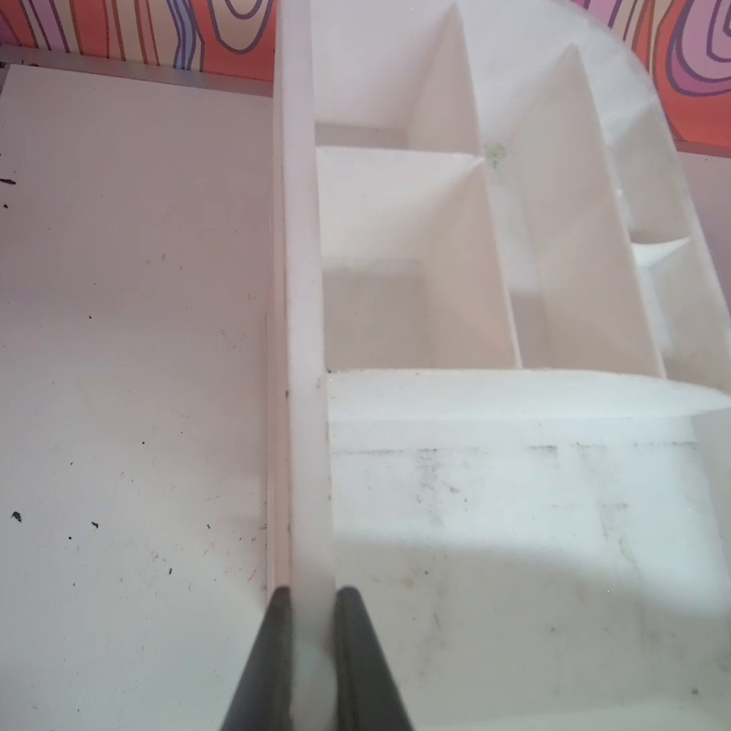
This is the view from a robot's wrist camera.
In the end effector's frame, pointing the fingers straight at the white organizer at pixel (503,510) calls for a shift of 0.067 meters right and 0.028 meters down.
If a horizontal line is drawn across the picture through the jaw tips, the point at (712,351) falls above it.
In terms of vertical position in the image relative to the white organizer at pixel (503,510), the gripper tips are further down.
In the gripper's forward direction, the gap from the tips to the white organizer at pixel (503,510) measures 0.057 meters.
